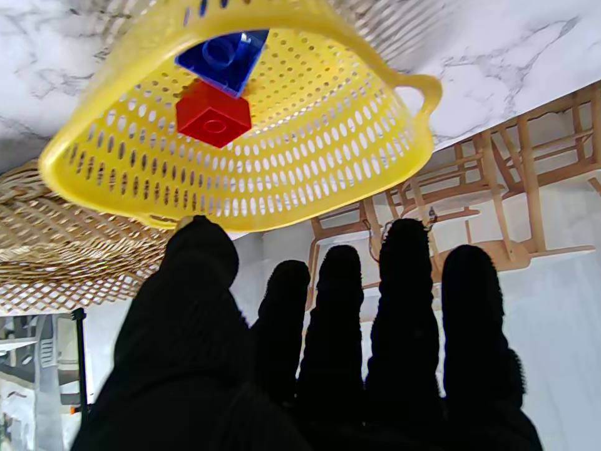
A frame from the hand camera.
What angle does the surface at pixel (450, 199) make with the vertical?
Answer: 8°
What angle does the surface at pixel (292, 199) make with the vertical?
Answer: 17°
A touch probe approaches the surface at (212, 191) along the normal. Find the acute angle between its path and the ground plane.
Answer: 16°
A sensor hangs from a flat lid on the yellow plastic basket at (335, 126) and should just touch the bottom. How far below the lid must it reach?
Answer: 6.7 cm
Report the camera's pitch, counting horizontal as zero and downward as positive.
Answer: 18°
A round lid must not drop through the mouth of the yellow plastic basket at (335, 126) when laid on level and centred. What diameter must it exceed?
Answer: 16.9 cm
